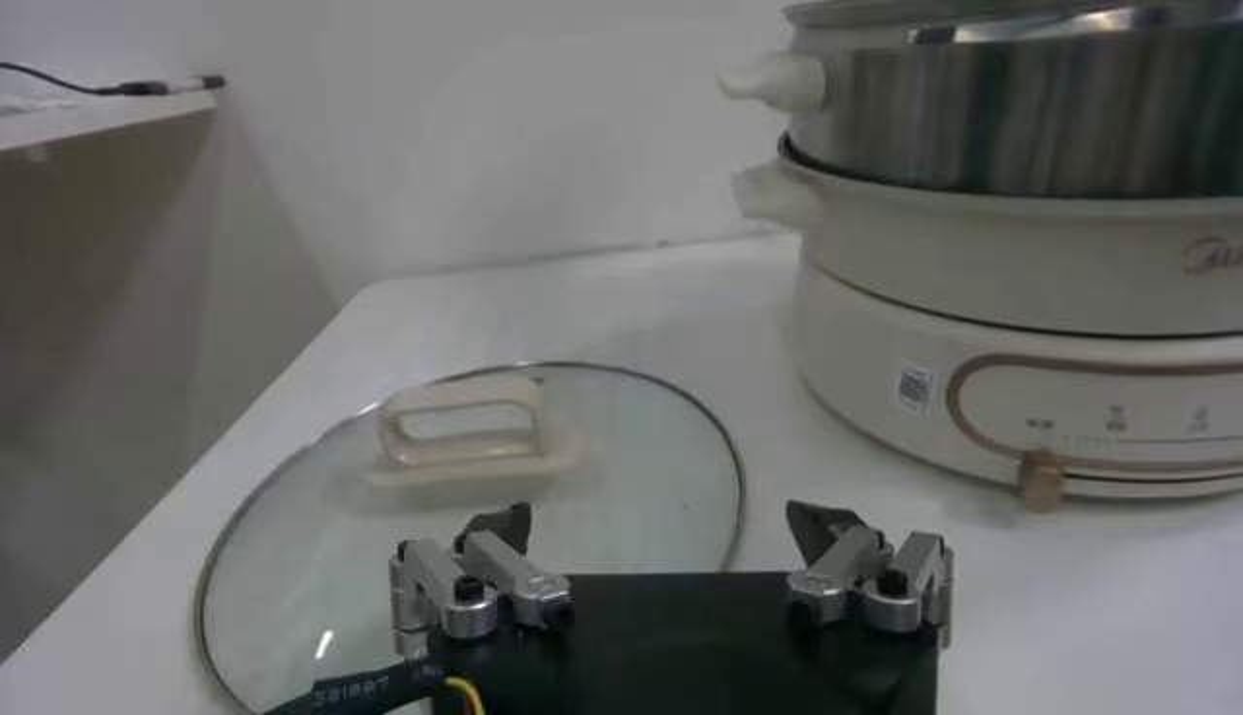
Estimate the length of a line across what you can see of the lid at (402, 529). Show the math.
True span ≈ 29.1 cm
Edges: (197, 594), (724, 429)
Span in the image = sqrt((724 - 197)^2 + (594 - 429)^2) = 552 px
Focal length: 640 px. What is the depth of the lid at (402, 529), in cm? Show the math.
Depth = focal length * true span / span in the image = 640 * 29.1 / 552 = 33.7 cm
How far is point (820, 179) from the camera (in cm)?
31.3
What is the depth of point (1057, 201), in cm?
23.3
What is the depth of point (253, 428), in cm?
46.0
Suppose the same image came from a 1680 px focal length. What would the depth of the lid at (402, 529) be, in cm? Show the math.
Depth = focal length * true span / span in the image = 1680 * 29.1 / 552 = 88.6 cm
